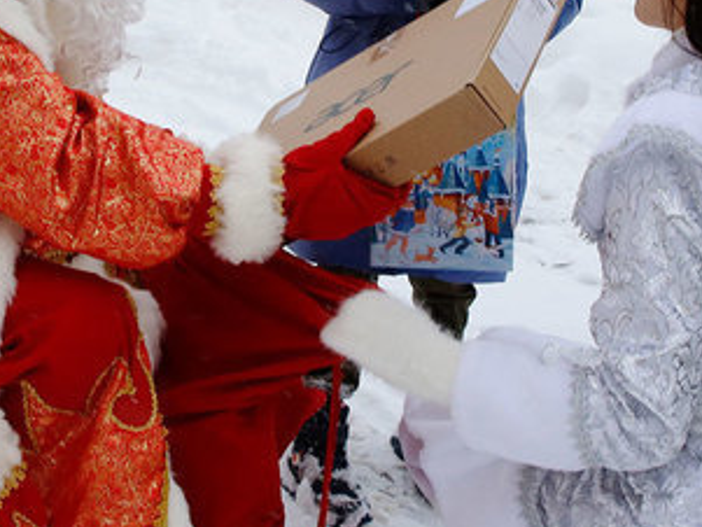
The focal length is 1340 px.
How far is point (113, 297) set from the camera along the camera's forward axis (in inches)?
85.7

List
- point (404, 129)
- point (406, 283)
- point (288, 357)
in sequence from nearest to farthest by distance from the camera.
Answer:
1. point (404, 129)
2. point (288, 357)
3. point (406, 283)

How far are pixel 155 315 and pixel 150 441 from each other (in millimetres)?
312

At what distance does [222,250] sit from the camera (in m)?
2.11

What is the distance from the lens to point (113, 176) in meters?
1.99

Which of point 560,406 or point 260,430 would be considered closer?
point 560,406

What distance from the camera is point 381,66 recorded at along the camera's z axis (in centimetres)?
240

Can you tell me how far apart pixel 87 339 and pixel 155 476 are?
28cm

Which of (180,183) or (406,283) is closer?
(180,183)

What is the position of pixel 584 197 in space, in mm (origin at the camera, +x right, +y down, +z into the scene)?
(358, -104, 2132)

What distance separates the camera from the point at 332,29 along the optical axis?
3.04 meters

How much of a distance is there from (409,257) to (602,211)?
71 cm

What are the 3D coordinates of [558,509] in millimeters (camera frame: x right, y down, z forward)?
(331, 396, 2241)

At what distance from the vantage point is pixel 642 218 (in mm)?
1985

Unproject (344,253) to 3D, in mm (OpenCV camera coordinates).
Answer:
(-17, -23, 2880)

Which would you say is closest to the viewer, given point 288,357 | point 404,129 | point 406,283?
point 404,129

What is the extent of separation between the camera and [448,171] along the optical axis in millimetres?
2751

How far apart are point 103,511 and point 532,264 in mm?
2331

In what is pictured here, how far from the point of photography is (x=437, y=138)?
6.57 ft

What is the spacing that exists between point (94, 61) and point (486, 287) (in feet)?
6.68

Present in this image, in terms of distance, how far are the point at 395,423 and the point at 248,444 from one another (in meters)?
0.98

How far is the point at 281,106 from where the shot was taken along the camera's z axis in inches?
106

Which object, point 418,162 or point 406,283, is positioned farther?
point 406,283
